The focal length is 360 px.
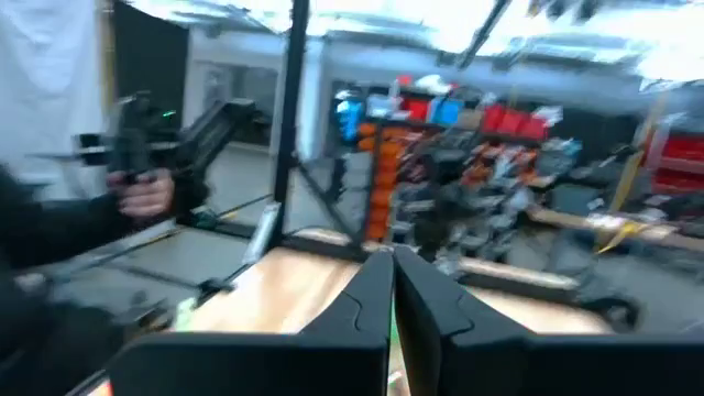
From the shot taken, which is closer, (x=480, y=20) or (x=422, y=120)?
(x=422, y=120)

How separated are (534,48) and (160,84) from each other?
3.534 m

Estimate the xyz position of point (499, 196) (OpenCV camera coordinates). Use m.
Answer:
(0.879, -0.016, 2.134)

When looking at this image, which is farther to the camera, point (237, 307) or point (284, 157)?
point (284, 157)

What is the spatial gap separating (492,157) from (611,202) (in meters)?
0.787

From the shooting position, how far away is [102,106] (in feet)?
7.080

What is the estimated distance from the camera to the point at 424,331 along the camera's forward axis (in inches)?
2.83

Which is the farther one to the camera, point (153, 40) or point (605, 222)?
point (153, 40)

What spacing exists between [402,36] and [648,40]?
7.850 feet

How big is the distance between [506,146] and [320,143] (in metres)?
2.795

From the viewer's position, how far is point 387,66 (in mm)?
4184

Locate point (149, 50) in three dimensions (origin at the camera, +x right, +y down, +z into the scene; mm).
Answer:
(-1413, -1028, 2433)

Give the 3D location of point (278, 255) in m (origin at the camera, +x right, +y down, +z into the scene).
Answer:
(-0.171, 0.129, 0.810)

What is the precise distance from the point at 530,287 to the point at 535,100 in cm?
353.6

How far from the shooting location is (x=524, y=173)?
2.156m

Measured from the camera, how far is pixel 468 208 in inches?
23.52

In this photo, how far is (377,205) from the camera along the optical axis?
2.640 meters

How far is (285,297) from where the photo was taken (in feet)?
2.095

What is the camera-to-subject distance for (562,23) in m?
3.518

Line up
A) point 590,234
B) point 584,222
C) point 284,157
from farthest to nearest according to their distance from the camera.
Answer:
point 590,234
point 584,222
point 284,157

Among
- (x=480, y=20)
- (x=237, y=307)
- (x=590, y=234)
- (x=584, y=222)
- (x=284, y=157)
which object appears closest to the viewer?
(x=237, y=307)

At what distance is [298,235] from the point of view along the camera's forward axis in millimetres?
889

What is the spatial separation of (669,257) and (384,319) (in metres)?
4.516
